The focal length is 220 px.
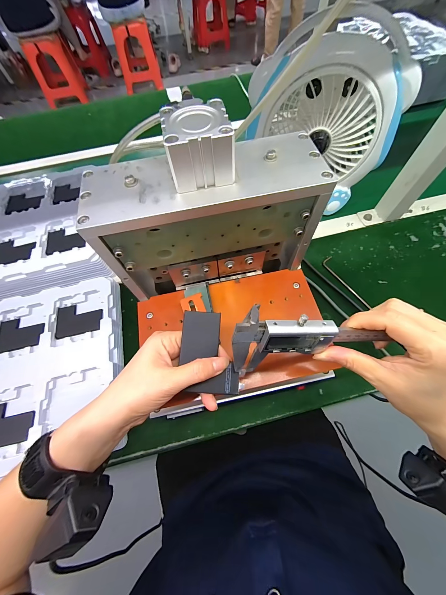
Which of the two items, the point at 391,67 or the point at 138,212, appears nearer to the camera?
the point at 138,212

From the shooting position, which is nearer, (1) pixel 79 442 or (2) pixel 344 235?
(1) pixel 79 442

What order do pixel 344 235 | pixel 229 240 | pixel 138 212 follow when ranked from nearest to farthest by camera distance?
pixel 138 212, pixel 229 240, pixel 344 235

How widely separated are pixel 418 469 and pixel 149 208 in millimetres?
356

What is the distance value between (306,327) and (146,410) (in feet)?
0.493

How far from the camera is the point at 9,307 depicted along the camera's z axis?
0.394 meters

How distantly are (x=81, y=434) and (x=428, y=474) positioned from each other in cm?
32.0

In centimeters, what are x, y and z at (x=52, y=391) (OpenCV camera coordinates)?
(-25.6, 14.1, 33.7)

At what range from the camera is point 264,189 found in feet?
0.640

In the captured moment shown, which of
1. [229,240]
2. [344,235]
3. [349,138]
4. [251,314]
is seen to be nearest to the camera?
[251,314]

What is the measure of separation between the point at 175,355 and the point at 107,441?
92mm

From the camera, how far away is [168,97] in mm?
783

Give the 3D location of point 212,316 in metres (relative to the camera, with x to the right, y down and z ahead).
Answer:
(-0.010, 0.019, 0.229)

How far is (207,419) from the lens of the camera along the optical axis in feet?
1.094

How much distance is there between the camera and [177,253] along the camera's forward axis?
24.1 cm

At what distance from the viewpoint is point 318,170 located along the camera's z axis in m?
0.201

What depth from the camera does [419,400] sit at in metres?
0.180

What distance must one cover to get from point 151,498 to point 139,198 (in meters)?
0.624

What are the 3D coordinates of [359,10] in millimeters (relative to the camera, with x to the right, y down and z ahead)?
(187, -391, 305)

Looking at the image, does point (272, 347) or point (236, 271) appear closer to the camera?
point (272, 347)

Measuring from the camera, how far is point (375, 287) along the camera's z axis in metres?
0.421

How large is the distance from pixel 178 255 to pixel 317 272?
29.9 centimetres

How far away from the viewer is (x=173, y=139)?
0.163 metres
